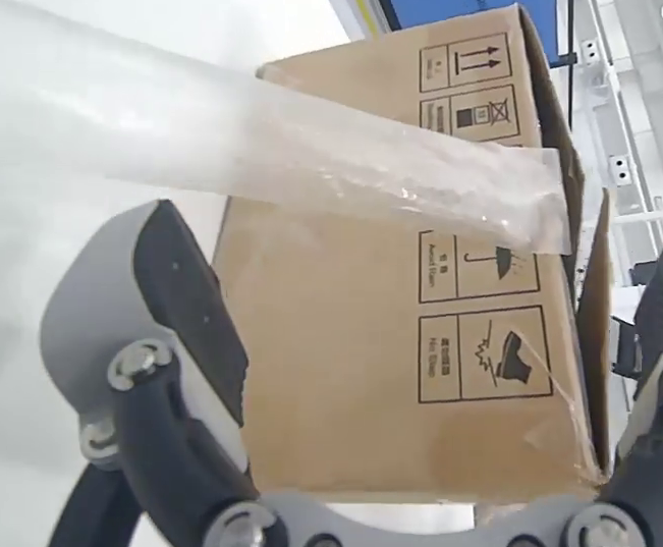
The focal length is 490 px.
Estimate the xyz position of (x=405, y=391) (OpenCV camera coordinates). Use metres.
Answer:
(0.028, 0.044, 0.185)

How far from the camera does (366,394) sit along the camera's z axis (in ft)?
0.629

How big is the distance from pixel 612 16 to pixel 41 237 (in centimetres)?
958.4

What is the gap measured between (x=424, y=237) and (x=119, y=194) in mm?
125

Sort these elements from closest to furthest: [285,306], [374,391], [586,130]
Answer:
1. [374,391]
2. [285,306]
3. [586,130]

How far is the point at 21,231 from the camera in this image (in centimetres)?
17.2

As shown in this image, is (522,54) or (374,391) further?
(522,54)

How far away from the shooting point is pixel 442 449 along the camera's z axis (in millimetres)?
173

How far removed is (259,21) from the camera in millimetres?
315

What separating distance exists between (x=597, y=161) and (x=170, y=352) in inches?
353.58

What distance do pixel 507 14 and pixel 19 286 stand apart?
24.8 cm

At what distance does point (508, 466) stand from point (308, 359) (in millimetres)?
87

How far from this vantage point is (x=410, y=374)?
0.186 m

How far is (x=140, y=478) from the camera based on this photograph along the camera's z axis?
0.232ft

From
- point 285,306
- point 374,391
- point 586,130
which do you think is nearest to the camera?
point 374,391

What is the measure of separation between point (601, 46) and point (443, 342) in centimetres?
899.4

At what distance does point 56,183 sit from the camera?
184 mm

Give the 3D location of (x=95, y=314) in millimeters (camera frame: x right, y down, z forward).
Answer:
(-38, 6, 86)

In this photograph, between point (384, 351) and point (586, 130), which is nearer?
point (384, 351)

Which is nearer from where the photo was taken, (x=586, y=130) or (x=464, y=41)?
(x=464, y=41)

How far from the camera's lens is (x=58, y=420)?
0.179 m

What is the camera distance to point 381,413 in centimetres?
18.7

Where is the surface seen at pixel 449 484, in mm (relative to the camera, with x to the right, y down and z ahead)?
(40, 73, 170)
